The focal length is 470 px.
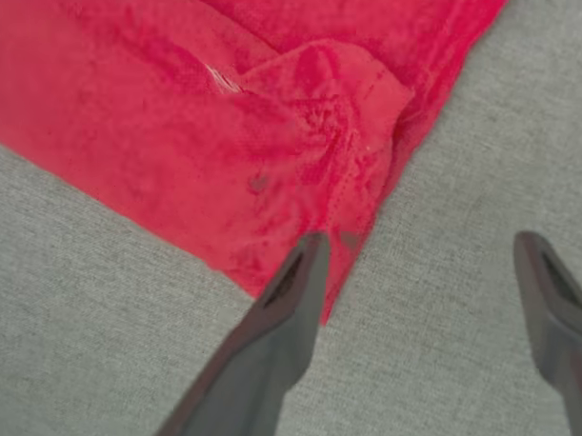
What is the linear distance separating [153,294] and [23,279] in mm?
53

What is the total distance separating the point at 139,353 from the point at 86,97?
0.327ft

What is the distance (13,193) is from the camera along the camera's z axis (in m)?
0.206

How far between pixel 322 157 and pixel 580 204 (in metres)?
0.099

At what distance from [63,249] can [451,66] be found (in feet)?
0.536

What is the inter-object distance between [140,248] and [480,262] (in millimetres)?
130

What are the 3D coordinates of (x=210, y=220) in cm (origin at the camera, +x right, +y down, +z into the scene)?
(-2.9, 0.1, 18.5)

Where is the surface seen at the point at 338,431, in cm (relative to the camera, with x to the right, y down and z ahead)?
(1.9, 8.7, 19.1)

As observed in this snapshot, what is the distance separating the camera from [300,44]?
17.1 cm

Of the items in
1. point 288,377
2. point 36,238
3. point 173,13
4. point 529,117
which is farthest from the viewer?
point 36,238

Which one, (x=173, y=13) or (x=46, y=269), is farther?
(x=46, y=269)

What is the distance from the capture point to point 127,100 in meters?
0.188

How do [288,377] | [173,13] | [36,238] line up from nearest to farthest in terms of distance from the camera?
[288,377], [173,13], [36,238]

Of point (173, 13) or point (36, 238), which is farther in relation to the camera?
point (36, 238)

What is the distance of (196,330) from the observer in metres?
0.197

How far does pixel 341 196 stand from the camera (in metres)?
0.167

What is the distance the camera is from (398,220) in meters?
0.172

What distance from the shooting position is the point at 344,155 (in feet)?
0.545

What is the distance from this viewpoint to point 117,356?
20.8 centimetres

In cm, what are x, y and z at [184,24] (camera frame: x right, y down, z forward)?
(-3.7, -6.9, 18.0)

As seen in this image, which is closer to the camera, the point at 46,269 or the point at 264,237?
the point at 264,237

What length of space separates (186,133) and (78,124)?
0.131ft

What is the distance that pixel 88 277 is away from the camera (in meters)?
0.204
